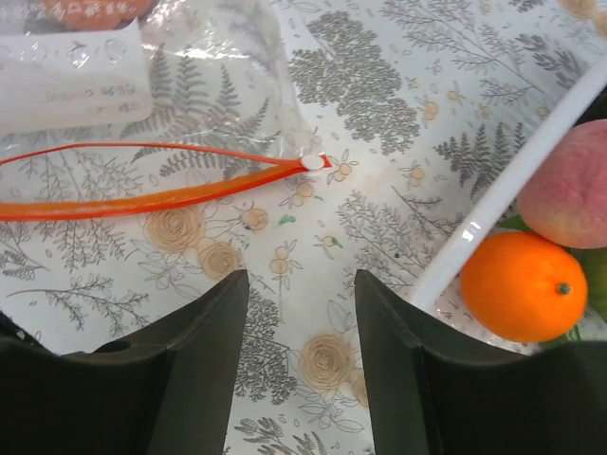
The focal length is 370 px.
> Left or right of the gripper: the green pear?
Right
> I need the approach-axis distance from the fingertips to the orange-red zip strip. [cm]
9.7cm
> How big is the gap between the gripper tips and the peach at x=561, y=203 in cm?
18.9cm
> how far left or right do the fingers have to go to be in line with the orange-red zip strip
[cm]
Left 9.0cm
